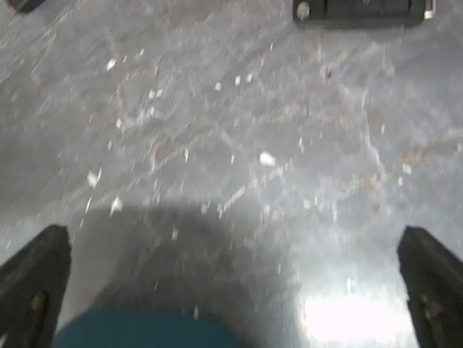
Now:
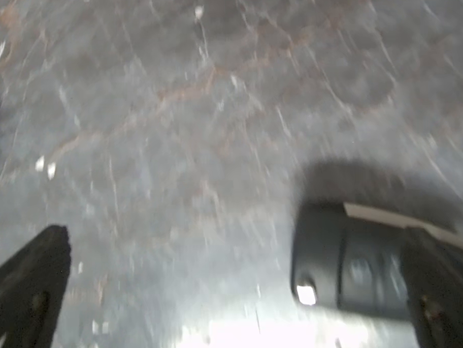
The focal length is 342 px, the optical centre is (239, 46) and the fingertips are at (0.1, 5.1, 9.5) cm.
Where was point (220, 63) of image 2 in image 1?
out of view
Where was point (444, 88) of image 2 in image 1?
out of view
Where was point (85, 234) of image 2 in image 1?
[145, 27]
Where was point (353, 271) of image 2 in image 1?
out of view
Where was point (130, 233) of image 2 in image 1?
[179, 21]
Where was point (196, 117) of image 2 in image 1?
out of view
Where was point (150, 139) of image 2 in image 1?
out of view
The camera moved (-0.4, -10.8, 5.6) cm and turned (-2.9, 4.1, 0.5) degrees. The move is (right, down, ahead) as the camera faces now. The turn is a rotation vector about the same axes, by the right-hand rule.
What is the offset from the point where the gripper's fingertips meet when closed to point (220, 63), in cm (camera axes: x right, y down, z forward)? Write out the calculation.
In image 1: out of view, so can't triangulate
Depth by eye ≈ 15.1 cm
Right of the camera = (x − centre x) × depth ÷ focal length = (220 − 239) × 15.1 ÷ 342 = -0.8 cm
Down from the camera = (y − centre y) × depth ÷ focal length = (63 − 46) × 15.1 ÷ 342 = 0.8 cm
From the fingertips = (right, down, depth) − fingertips = (-0.8, 0.8, 15.1) − (0.1, 5.1, 9.5) = (-0.9, -4.3, 5.6) cm
Between the fingers? no
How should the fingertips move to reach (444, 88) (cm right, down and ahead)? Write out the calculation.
In image 1: out of view, so can't triangulate
Depth by eye ≈ 13.0 cm
Right of the camera = (x − centre x) × depth ÷ focal length = (444 − 239) × 13.0 ÷ 342 = 7.8 cm
Down from the camera = (y − centre y) × depth ÷ focal length = (88 − 46) × 13.0 ÷ 342 = 1.6 cm
From the fingertips = (right, down, depth) − fingertips = (7.8, 1.6, 13.0) − (0.1, 5.1, 9.5) = (7.7, -3.5, 3.5) cm
Between the fingers? no
